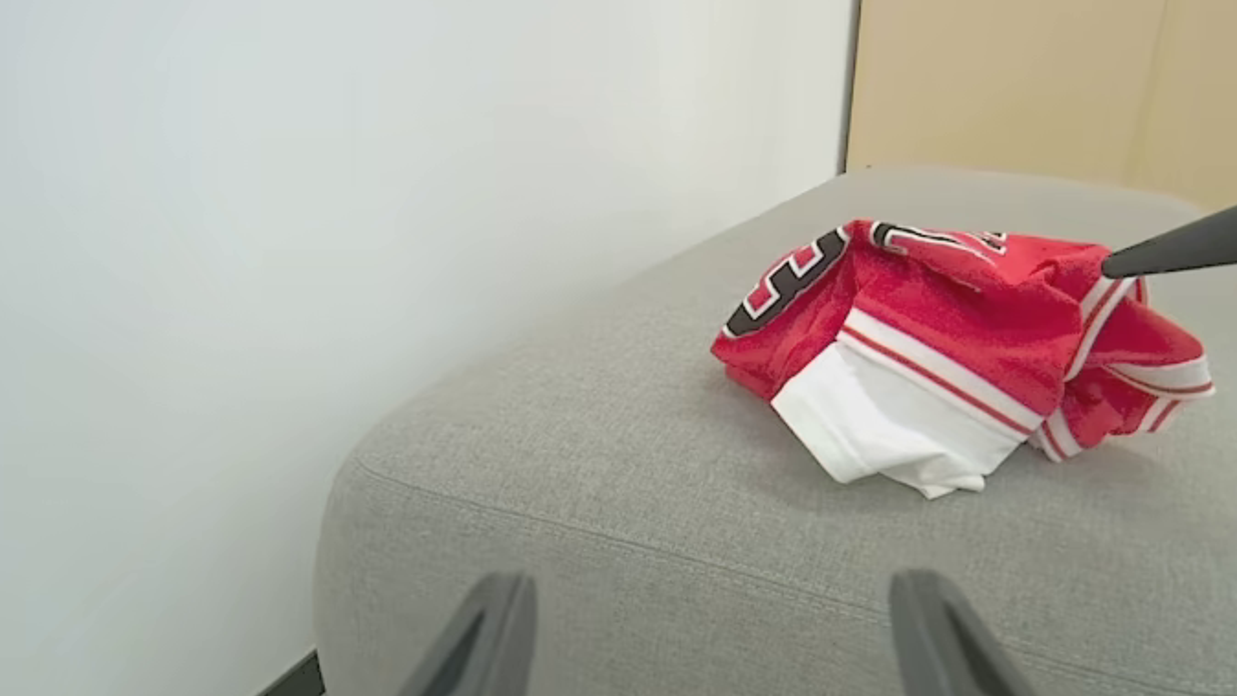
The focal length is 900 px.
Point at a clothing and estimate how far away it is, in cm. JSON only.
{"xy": [938, 346], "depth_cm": 39.8}
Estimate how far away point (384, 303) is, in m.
0.742
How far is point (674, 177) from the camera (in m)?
1.148
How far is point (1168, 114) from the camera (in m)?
1.554
